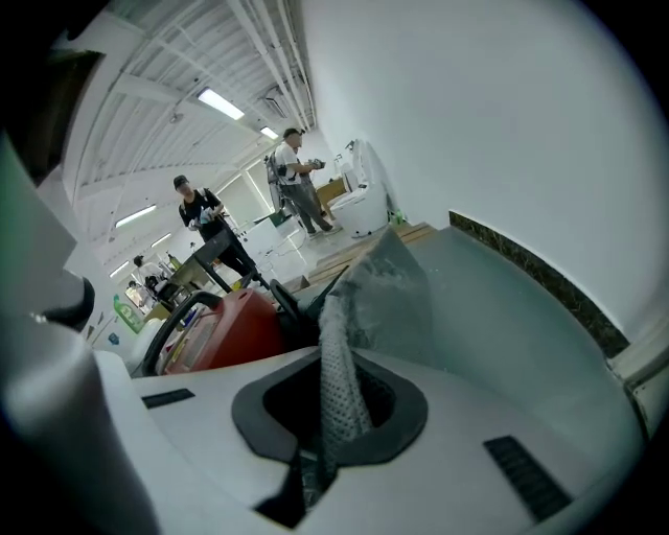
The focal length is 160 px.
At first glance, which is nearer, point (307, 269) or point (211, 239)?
point (211, 239)

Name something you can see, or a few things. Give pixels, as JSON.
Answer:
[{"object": "dust bag", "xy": [382, 294]}]

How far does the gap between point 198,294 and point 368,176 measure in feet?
5.924

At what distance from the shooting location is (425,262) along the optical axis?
642 mm

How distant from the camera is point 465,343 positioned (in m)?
0.329

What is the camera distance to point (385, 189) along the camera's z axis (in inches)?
63.27

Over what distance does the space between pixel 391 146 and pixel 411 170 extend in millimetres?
279

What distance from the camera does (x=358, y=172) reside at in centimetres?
173.0

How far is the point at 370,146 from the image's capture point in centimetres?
137.3

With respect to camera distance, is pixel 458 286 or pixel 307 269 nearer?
pixel 458 286

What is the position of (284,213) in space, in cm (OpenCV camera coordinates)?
(-197.9, -214.1, 580.5)

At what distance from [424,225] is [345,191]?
1.929 m

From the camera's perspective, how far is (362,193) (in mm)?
1553

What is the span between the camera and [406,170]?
0.989 m

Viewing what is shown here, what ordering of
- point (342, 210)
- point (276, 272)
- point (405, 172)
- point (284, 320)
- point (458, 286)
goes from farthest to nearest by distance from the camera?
point (276, 272), point (342, 210), point (405, 172), point (458, 286), point (284, 320)

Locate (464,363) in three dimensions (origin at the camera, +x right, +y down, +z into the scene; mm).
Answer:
(325, 239, 294)

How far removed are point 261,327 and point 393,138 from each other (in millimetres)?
1324

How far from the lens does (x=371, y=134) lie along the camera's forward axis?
1.175 metres
